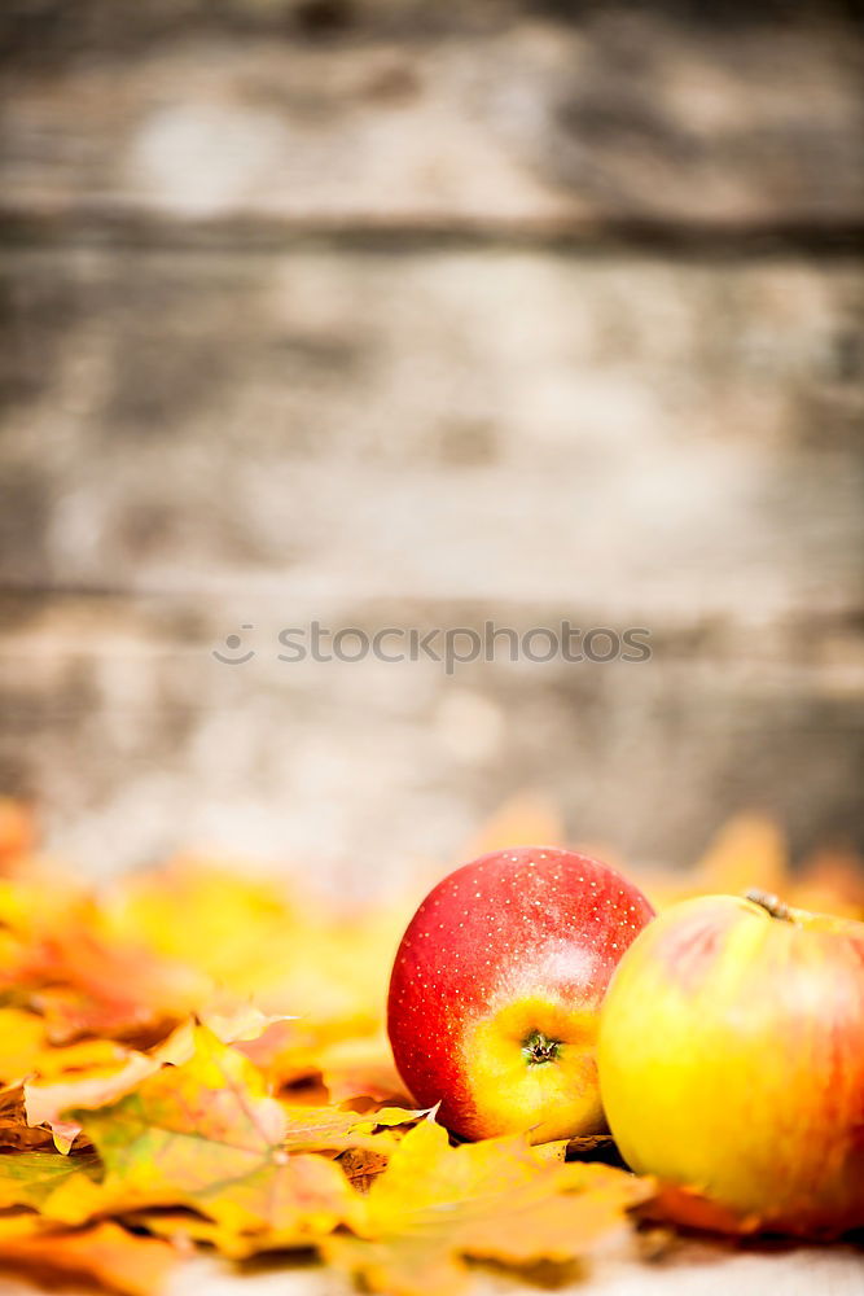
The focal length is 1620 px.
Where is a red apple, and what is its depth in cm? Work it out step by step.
Pixel: (512, 992)
Edge pixels: (465, 1137), (556, 849)
Apparent span = √((556 − 465)² + (1137 − 849)²) = 302 px
Physical span ≈ 7.5 cm
Depth = focal length × physical span ÷ apparent span = 1620 × 7.5 ÷ 302 = 40.2 cm
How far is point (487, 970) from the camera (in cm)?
40.1
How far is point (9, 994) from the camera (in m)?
0.467
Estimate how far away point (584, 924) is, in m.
0.405
